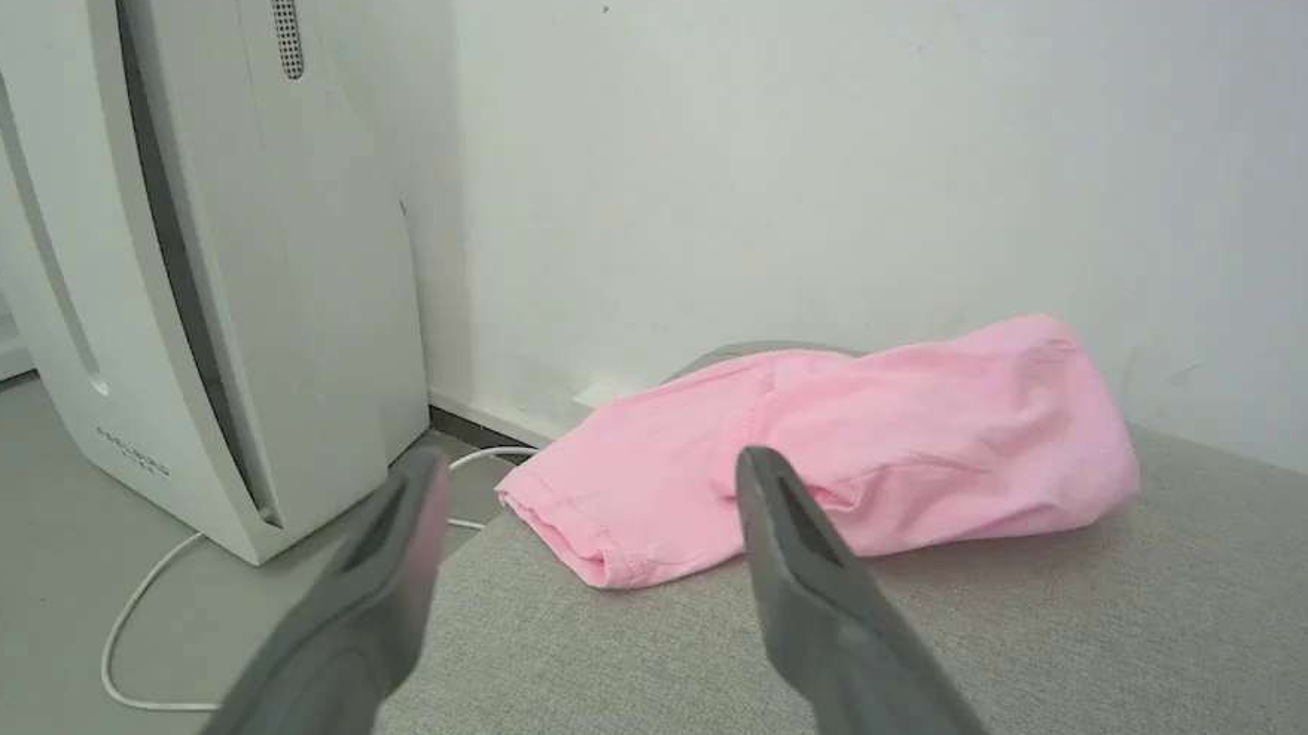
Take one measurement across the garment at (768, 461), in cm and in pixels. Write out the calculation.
Actual span ≈ 30.7 cm
Endpoints: (501, 499), (1117, 413)
Span in the image = √((1117 - 501)² + (499 - 413)²) = 622 px
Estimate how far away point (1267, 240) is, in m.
0.502
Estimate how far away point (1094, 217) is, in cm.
55.7
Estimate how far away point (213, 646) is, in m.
0.755
